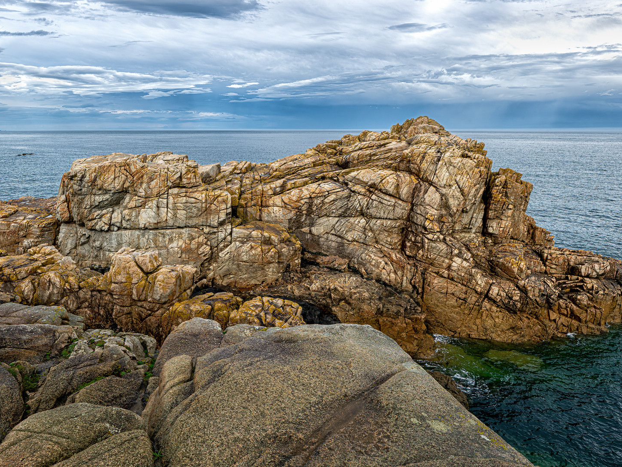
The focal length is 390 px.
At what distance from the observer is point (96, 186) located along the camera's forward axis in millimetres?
39847

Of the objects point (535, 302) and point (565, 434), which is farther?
point (535, 302)

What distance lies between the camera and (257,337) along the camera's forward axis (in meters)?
18.7

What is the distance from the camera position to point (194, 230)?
1560 inches

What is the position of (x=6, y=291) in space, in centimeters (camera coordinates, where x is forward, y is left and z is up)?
(2971, 2421, -461)

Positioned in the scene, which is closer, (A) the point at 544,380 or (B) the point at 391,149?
(A) the point at 544,380

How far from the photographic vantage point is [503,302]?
38.2 m

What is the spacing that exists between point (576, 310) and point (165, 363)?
3874 centimetres

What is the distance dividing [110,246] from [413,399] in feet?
120

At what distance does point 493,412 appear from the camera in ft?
92.0

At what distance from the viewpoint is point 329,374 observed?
48.0 ft

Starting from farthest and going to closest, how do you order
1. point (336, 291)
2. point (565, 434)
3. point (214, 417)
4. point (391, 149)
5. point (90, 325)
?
point (391, 149), point (336, 291), point (90, 325), point (565, 434), point (214, 417)

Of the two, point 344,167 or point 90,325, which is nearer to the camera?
point 90,325

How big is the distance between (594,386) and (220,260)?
33265 millimetres

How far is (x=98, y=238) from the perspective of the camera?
39.9 meters

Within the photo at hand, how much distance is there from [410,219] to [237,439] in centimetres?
3300

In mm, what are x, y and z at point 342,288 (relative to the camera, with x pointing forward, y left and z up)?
(37220, -3009, -5240)

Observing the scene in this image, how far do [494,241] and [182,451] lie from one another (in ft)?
131

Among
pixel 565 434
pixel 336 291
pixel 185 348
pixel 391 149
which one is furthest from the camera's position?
pixel 391 149

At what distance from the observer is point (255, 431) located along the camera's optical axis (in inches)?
464

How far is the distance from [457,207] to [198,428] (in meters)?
34.8

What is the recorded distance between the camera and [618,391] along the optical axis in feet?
98.7

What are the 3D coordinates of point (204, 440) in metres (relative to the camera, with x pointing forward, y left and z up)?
(11.46, 3.19, -6.20)
